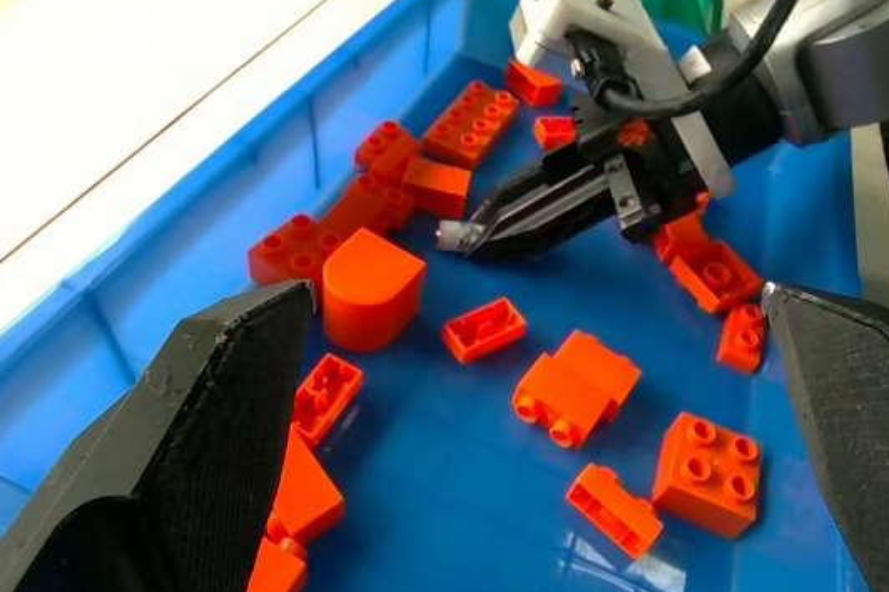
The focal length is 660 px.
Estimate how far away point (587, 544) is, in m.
0.208
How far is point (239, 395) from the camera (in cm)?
7.2
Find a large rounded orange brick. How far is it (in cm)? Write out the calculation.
Position in the image: (371, 280)
Edge pixels: (337, 346), (395, 245)
Apparent size = √((395 - 337)² + (346 - 245)²) = 116 px
Actual size ≈ 4.1 cm
Distance from the camera = focal length × actual size / apparent size = 660 × 4.1 / 116 = 23.3 cm
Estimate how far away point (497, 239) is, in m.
0.269
